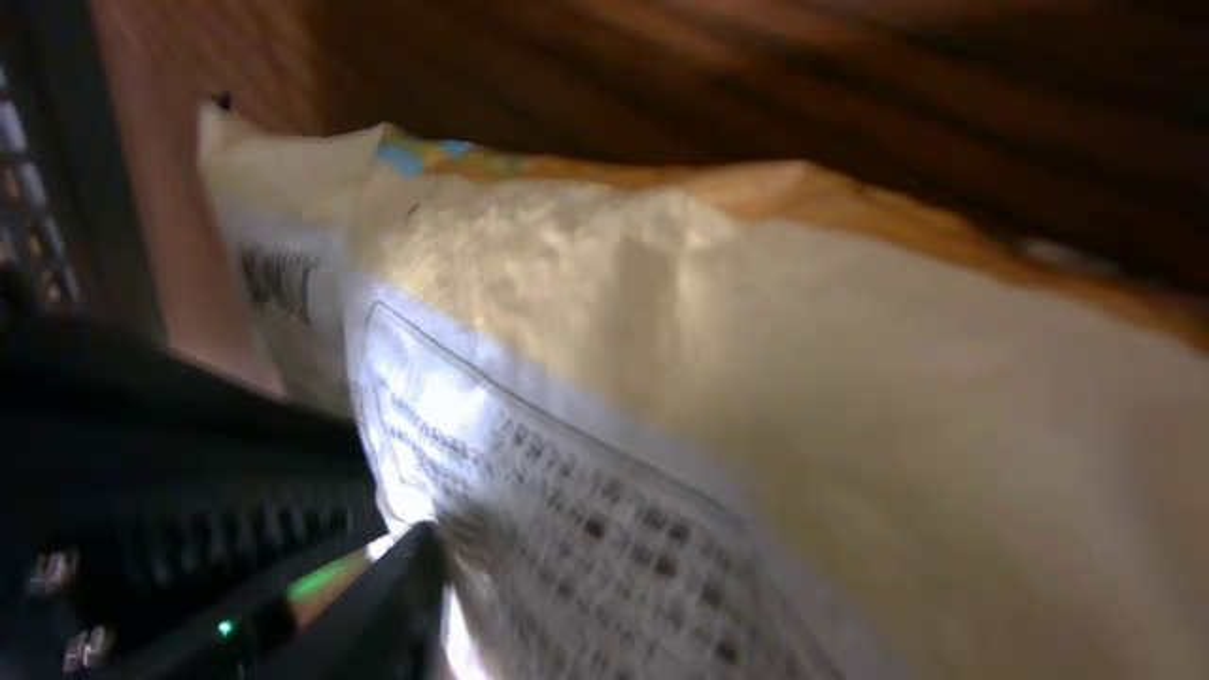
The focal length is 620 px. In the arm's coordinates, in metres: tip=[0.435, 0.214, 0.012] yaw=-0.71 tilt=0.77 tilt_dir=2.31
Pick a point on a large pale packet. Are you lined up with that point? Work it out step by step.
Large pale packet: at (796, 442)
Where the gripper would land if lowered vertically: (597, 562)
Offset right in the image ~ 0.029 m
Offset up in the image ~ 0.033 m
Image right, in the arm's axes = (cos(yaw), sin(yaw)) = (cos(-0.71), sin(-0.71)) = (0.758, -0.652)
Image up, in the arm's axes = (-sin(yaw), cos(yaw)) = (0.652, 0.758)
Move = offset right * image right + offset up * image up = 0.029 * (0.758, -0.652) + 0.033 * (0.652, 0.758) = (0.043, 0.006) m
New position = tip + move = (0.435, 0.214) + (0.043, 0.006) = (0.478, 0.220) m
Length of the move = sqrt(0.043**2 + 0.006**2) = 0.043 m
Lined up (within 0.02 m)? 0.043 >= 0.02, so no
